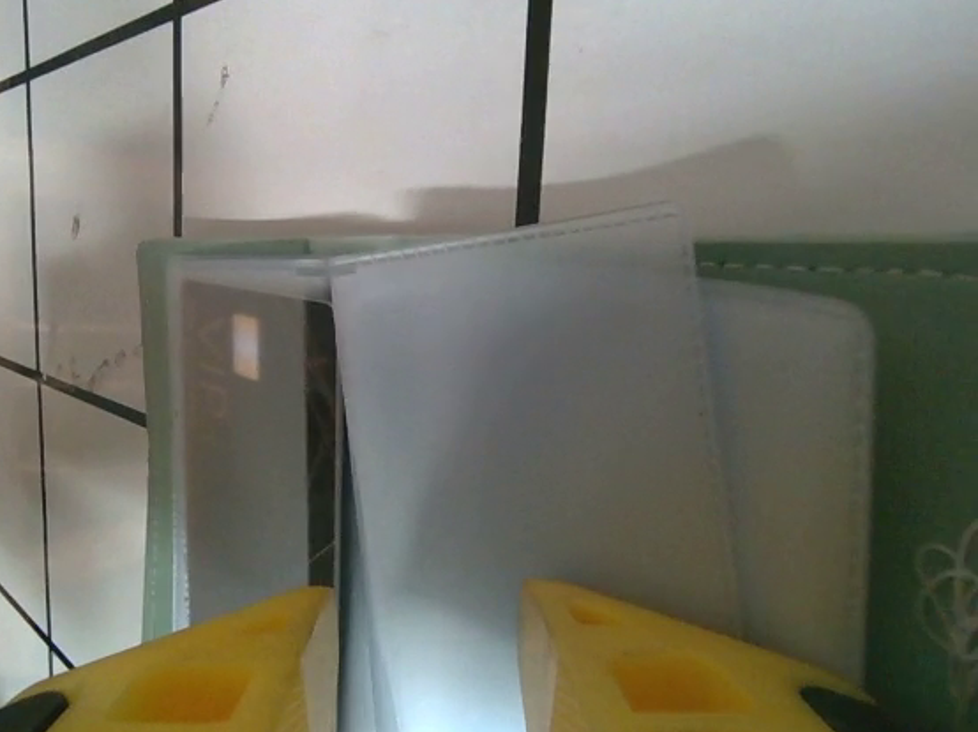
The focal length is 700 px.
relative position of the green card holder at (913, 286) wrt fingertips in gripper coords
[cm] -> Right by 4.7 cm / up by 4.9 cm / back by 0.4 cm
